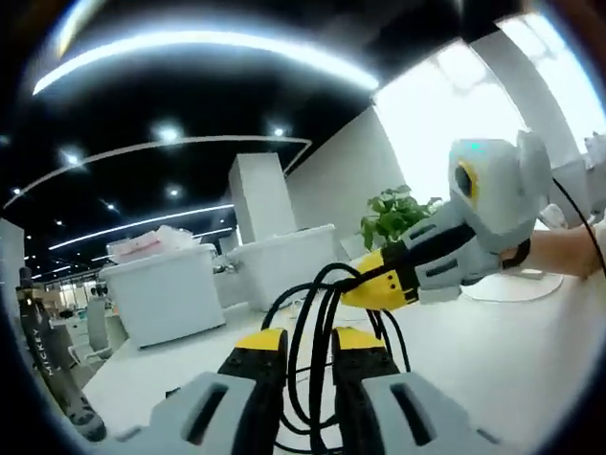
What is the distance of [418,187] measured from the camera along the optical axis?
2227 millimetres

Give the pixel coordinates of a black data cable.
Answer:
(301,312)

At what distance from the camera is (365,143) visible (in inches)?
109.31

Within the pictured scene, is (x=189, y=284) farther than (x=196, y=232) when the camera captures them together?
No

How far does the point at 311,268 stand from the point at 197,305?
0.42 metres

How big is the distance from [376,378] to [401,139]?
2.86 meters

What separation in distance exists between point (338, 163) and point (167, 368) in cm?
346.5

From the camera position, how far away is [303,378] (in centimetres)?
23.3

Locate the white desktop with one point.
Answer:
(494,352)

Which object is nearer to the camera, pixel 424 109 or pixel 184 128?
pixel 424 109

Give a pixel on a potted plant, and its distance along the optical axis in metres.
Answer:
[393,212], 0.784 metres

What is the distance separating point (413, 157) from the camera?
86.96 inches

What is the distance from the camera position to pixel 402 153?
232.2 centimetres

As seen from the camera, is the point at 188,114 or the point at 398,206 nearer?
the point at 398,206

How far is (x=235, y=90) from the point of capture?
1965 millimetres

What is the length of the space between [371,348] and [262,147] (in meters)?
3.72

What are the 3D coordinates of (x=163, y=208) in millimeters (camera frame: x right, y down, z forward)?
(-3443, -481, 4090)

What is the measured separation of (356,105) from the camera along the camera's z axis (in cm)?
270.1

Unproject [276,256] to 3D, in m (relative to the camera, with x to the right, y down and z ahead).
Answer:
(-0.090, 0.096, 0.668)

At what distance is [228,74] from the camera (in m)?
1.68
